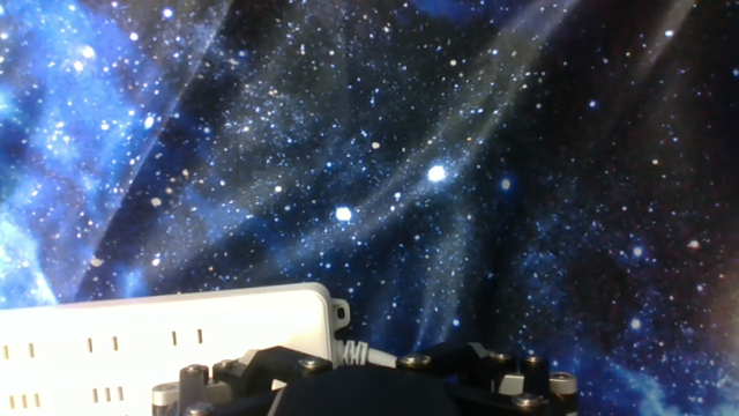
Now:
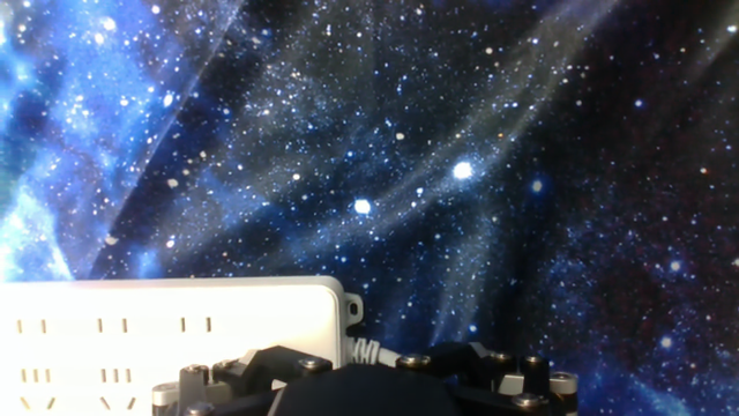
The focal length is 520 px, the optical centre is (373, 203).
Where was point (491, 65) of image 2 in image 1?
[456, 75]
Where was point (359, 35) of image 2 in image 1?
[332, 53]
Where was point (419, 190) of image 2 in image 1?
[397, 194]
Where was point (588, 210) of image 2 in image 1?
[554, 205]
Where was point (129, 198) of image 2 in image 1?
[113, 219]
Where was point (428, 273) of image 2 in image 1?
[410, 273]
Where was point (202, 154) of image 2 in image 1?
[185, 172]
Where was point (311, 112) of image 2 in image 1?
[289, 127]
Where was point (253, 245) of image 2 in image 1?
[239, 258]
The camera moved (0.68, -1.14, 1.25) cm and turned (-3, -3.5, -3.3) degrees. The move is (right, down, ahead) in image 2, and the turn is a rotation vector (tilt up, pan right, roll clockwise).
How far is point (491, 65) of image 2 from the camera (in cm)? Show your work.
Match in image 1: (456, 75)
Lens distortion: small
Without the rotation = (456, 75) rotated by (3, 3.5, 3.3) degrees = (499, 50)
Disparity in y = 50 - 65 = -15 px
Pixels from centre = 50 - 203 = -153 px
Depth = (focal length × move down - pixels from centre × move ahead) / disparity = (520 × (-1.14) - (-153) × 1.25) / (-15) = (-592.8 - (-191.25)) / (-15) = -401.55 / (-15) = 26.8 cm
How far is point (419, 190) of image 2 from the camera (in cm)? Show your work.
Match in image 1: (397, 194)
Lens distortion: small
Without the rotation = (397, 194) rotated by (3, 3.5, 3.3) degrees = (430, 169)
Disparity in y = 169 - 190 = -21 px
Pixels from centre = 169 - 203 = -34 px
Depth = (focal length × move down - pixels from centre × move ahead) / disparity = (520 × (-1.14) - (-34) × 1.25) / (-21) = (-592.8 - (-42.5)) / (-21) = -550.3 / (-21) = 26.2 cm
